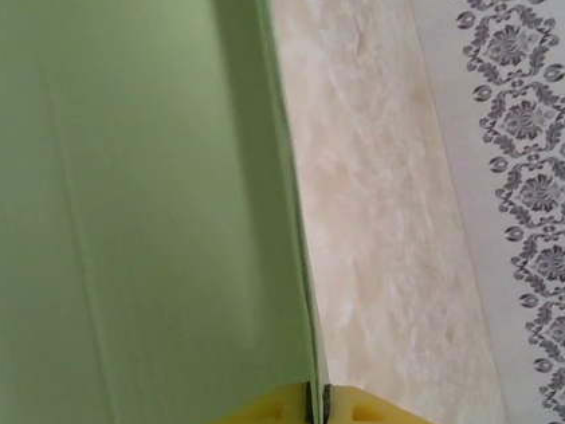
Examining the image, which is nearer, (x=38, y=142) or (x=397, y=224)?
(x=38, y=142)

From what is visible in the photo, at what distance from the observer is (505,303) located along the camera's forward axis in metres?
0.445

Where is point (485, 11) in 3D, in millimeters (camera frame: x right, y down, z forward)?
(160, -158, 405)

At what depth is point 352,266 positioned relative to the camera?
0.294 metres

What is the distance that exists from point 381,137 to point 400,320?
12.1cm

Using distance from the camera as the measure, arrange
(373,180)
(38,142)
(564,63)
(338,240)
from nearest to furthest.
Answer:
(38,142) < (338,240) < (373,180) < (564,63)

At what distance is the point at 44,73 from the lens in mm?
160

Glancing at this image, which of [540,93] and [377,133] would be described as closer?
[377,133]

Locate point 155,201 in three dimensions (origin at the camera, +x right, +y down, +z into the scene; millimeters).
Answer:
(-40, -3, 169)

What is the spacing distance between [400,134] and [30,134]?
0.273 meters

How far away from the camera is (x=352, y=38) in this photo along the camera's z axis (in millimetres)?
340

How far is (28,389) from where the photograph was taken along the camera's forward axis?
14.7cm

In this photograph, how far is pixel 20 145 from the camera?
15.4 cm

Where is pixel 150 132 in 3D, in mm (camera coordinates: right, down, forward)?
(-41, -25, 171)

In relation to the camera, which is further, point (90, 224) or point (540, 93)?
point (540, 93)

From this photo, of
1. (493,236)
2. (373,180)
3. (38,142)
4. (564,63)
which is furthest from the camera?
(493,236)

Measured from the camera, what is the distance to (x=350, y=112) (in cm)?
32.3

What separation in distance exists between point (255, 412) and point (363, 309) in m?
0.223

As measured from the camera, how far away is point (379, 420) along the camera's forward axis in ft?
0.250

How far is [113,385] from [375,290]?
18.6 centimetres

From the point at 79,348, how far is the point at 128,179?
0.170 ft

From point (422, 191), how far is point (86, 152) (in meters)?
0.280

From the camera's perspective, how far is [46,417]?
148mm
